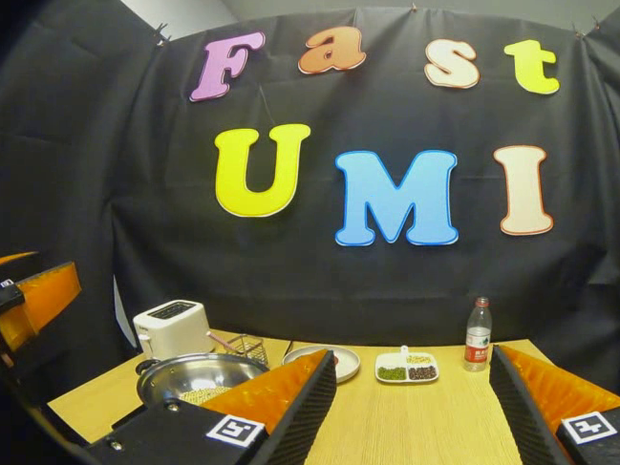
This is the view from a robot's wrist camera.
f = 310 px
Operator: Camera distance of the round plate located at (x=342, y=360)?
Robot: about 30.4 in
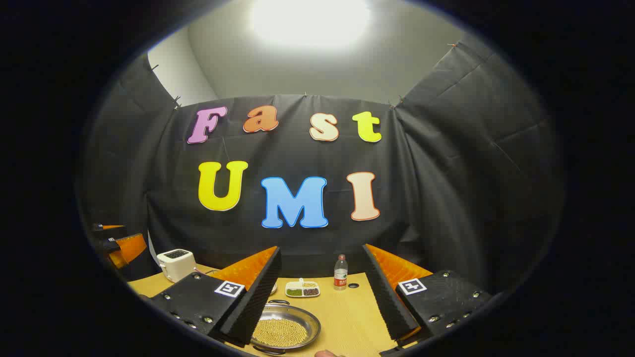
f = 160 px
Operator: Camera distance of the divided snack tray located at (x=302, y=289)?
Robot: about 23.2 in
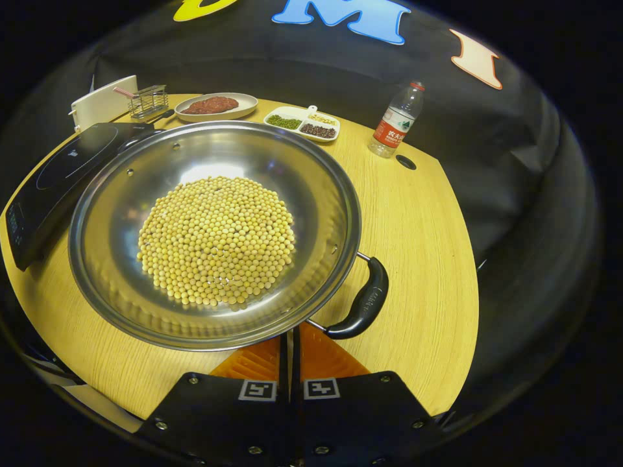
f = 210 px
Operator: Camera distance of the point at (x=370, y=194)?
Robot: about 12.7 in
